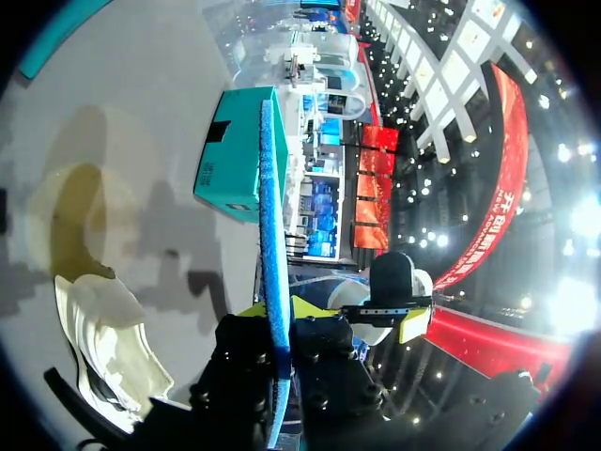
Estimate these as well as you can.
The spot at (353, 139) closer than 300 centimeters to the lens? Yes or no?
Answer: no
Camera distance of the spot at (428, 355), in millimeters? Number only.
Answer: 3561
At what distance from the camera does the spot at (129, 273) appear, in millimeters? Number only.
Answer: 211
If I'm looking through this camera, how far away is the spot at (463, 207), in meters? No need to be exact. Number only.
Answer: 3.57
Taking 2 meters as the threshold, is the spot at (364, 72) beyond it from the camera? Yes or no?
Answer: yes
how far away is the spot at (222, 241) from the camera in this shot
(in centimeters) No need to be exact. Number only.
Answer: 56
